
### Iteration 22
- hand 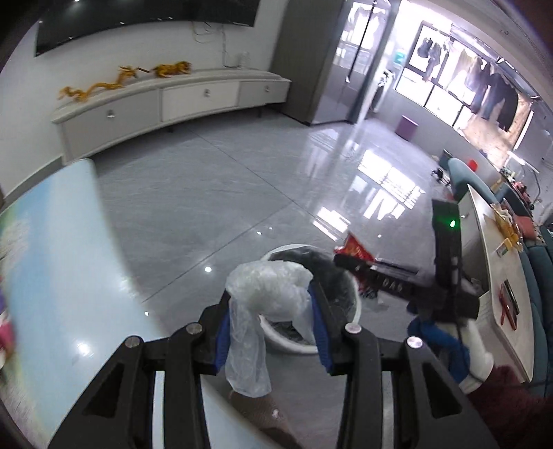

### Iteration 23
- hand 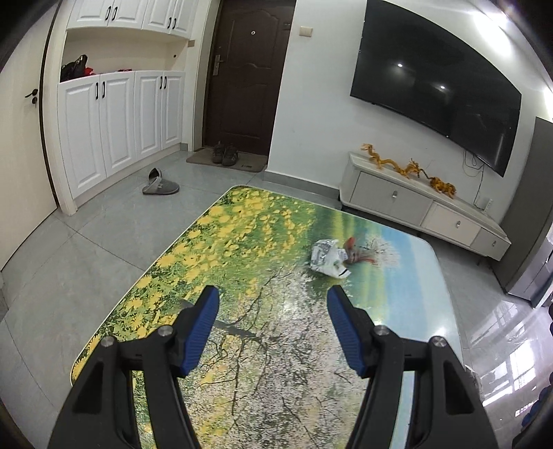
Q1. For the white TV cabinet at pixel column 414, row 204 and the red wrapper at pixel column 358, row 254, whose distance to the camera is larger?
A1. white TV cabinet

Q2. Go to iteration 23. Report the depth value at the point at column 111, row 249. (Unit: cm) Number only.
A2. 88.2

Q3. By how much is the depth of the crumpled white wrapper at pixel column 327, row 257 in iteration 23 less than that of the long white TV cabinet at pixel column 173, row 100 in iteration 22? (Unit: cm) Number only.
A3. 62.7

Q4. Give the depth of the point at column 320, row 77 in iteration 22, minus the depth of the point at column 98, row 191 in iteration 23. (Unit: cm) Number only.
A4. 18.9

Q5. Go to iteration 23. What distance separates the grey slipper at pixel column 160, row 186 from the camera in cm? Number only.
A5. 131.6

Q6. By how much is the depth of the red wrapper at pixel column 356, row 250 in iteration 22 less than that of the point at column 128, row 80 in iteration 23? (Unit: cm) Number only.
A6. 78.1

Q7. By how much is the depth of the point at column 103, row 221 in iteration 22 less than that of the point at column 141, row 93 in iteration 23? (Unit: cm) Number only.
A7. 104.5

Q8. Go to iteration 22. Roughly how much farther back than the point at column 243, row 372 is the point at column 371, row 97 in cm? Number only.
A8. 205.6

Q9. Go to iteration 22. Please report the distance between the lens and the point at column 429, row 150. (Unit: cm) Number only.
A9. 273.7

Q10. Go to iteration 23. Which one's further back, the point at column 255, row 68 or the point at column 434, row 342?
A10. point at column 255, row 68

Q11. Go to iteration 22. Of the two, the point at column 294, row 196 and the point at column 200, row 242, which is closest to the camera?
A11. point at column 200, row 242

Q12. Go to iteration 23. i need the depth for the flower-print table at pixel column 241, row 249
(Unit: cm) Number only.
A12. 37.5

